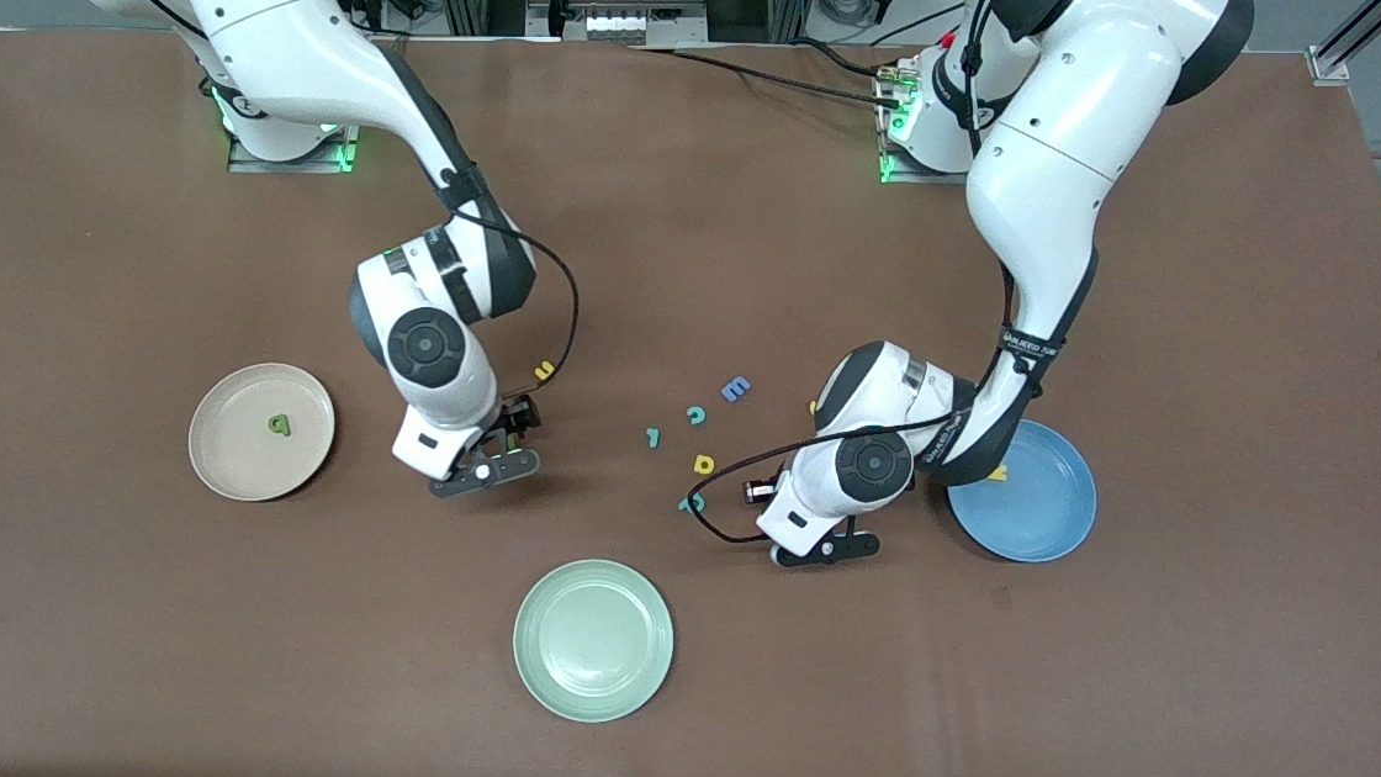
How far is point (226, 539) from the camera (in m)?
1.08
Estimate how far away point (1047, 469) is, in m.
1.10
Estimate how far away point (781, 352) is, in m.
1.16
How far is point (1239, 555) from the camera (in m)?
1.07
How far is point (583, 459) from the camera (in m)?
1.11
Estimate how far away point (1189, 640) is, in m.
1.03
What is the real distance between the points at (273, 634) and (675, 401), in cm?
61.7
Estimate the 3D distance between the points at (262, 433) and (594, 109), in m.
0.72
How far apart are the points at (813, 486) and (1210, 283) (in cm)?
86.6
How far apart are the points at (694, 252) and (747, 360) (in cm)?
19.1
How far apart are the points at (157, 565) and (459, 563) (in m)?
0.40
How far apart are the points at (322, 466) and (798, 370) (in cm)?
68.1
